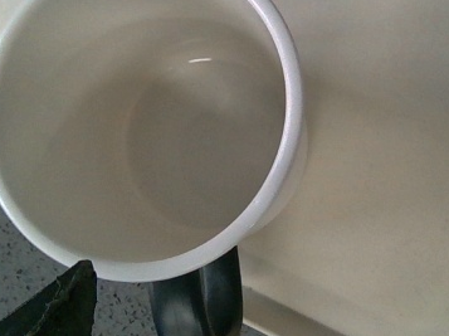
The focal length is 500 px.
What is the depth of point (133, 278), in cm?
13.3
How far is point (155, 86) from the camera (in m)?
0.226
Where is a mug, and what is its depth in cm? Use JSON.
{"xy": [141, 125], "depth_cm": 22.5}
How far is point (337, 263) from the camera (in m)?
0.208
